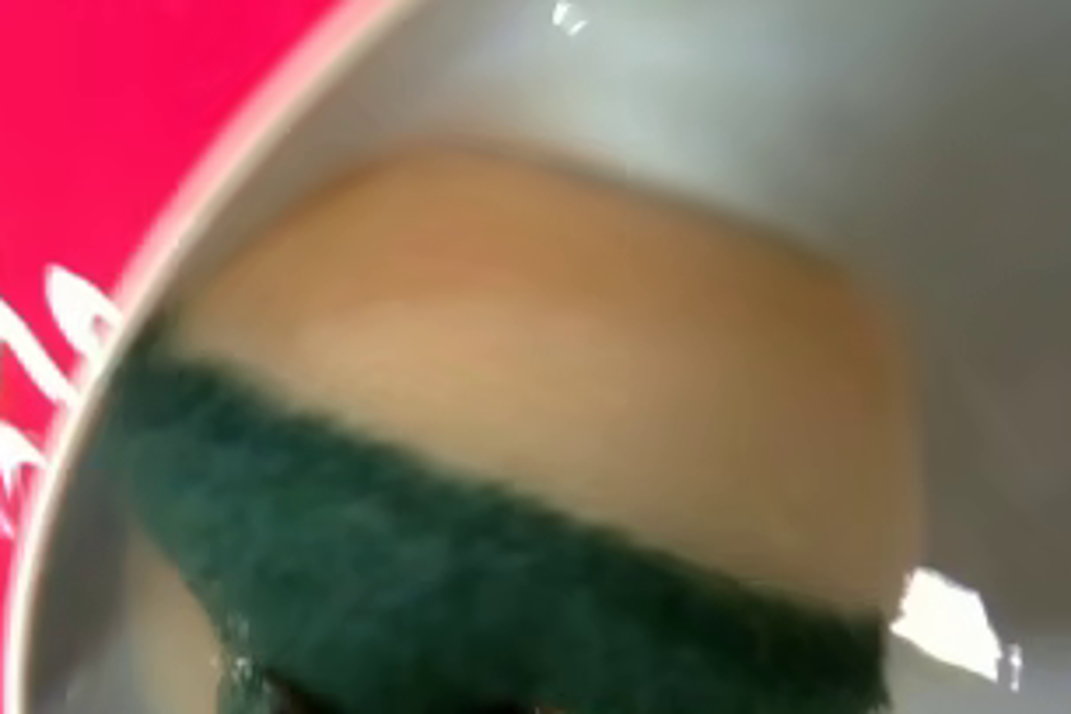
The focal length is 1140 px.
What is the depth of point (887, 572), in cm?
9.4
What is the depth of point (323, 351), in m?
0.09
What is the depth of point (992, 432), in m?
0.09
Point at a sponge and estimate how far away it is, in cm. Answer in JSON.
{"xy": [509, 435], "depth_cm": 8.4}
